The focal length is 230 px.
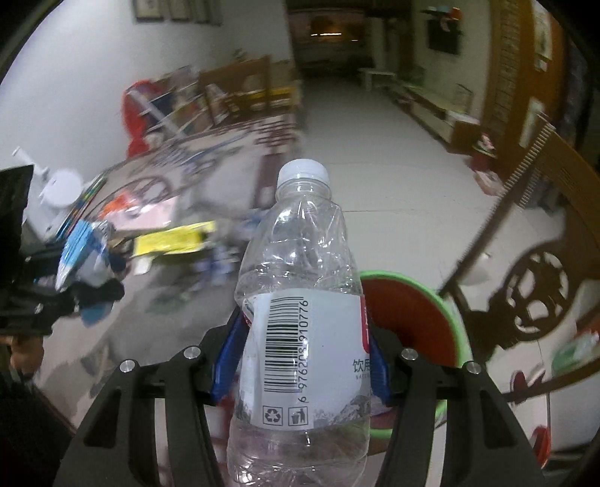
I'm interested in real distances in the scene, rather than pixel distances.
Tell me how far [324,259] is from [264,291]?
0.099ft

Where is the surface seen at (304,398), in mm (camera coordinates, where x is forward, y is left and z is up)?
(69, -2, -51)

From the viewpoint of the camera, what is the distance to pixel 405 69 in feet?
8.664

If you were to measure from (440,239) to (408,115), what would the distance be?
2.239m

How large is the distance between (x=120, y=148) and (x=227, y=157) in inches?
35.26

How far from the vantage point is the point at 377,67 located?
323.8 centimetres

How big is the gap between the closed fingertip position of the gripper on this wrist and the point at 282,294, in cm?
4.4

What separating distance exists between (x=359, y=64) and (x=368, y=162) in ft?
12.273

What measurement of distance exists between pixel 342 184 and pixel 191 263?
143.7 centimetres

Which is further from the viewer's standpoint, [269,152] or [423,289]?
[269,152]

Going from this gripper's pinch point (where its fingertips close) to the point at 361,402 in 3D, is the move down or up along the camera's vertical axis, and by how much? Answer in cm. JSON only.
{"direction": "down", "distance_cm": 2.2}

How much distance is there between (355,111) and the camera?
2.586 meters

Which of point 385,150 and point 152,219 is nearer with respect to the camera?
point 152,219

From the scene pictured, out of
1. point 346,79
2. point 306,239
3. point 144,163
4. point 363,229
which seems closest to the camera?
point 306,239

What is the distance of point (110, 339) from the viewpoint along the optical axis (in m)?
0.232

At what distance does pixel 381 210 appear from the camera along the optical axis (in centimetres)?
137.6

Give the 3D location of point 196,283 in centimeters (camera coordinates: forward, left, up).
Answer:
(27.9, 13.6, -4.1)

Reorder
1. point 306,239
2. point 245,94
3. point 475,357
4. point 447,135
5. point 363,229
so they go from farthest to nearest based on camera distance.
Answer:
point 447,135 → point 363,229 → point 245,94 → point 475,357 → point 306,239

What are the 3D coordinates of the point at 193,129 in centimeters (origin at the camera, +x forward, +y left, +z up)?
(116.8, 65.9, 75.5)

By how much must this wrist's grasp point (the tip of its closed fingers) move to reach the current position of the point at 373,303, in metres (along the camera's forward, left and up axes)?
(0.258, -0.128, -0.054)

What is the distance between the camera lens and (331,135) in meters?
2.109

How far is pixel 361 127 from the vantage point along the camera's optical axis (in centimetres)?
220.5

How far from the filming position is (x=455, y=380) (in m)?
0.060

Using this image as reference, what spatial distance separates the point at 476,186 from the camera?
1.468 m

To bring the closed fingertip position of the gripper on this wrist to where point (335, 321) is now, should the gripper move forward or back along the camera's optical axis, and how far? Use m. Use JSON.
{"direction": "back", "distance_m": 0.043}

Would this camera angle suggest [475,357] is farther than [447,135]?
No

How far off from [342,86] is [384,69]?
0.968 meters
